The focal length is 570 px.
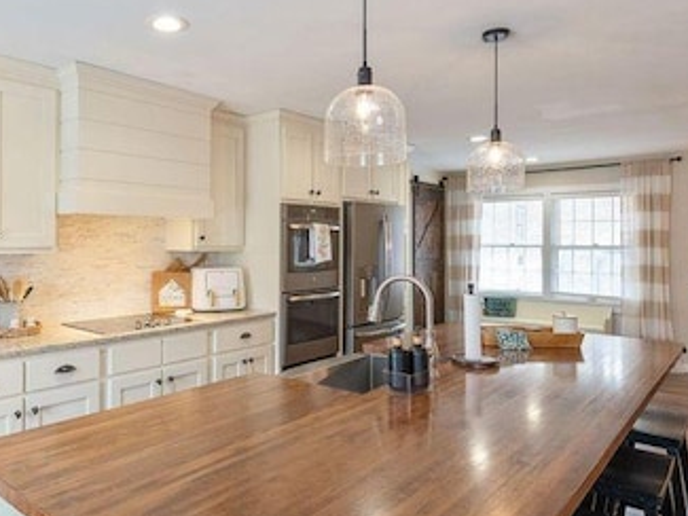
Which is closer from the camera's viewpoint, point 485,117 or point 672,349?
point 672,349

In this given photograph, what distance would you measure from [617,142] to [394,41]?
12.4 feet

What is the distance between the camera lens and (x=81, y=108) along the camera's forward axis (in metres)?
2.82

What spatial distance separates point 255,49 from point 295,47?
0.63 feet

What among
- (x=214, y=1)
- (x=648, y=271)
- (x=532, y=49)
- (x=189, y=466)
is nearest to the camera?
(x=189, y=466)

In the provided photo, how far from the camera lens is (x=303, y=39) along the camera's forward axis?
2.60 metres

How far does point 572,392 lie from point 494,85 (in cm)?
201

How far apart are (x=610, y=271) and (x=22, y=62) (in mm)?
6307

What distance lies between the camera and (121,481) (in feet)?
3.86

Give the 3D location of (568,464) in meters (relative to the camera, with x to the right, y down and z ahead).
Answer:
(0.50, 0.47, 1.46)

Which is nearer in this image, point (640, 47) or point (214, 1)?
point (214, 1)

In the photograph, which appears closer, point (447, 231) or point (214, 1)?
point (214, 1)

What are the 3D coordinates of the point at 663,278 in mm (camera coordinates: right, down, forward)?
(3136, 187, 6499)

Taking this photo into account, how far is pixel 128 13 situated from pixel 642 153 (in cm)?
574

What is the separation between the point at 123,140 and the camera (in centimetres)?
306

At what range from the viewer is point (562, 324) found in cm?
303

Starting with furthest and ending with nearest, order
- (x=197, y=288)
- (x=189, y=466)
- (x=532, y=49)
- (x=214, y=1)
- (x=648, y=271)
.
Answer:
1. (x=648, y=271)
2. (x=197, y=288)
3. (x=532, y=49)
4. (x=214, y=1)
5. (x=189, y=466)

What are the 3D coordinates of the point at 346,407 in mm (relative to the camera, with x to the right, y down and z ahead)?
(-11, 455, 1804)

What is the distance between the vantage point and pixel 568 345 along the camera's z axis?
294 centimetres

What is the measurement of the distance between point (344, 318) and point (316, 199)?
919 millimetres

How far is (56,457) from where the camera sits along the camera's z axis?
1.27m

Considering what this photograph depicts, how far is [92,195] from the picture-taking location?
2.88 m

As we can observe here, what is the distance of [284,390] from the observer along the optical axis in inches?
78.2
